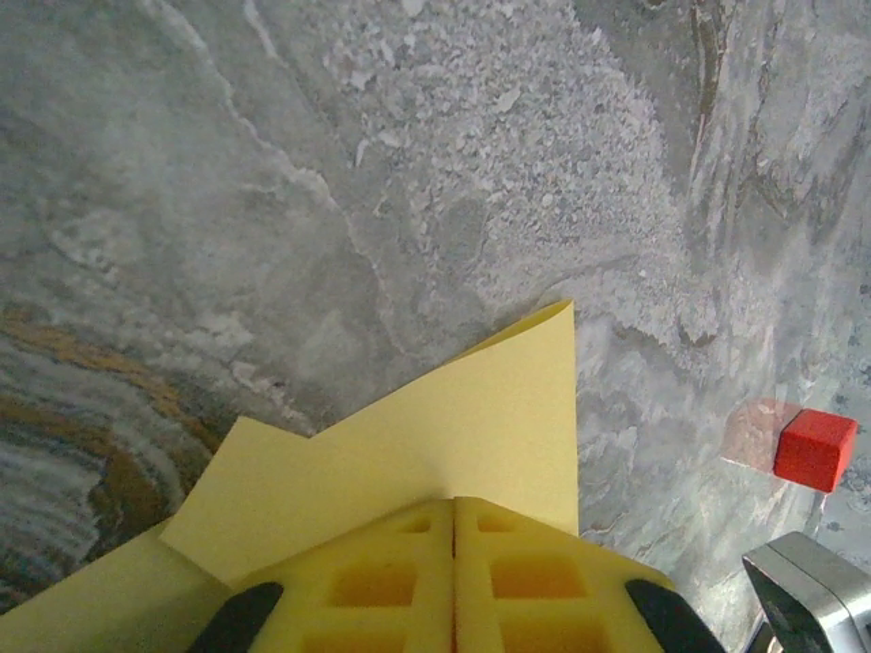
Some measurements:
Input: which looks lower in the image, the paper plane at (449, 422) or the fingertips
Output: the fingertips
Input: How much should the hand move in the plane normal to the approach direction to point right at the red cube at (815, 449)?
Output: 0.212 m to the right, 0.123 m down
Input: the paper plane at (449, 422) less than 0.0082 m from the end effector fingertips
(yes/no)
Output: no
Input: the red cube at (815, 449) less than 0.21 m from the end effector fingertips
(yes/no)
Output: no
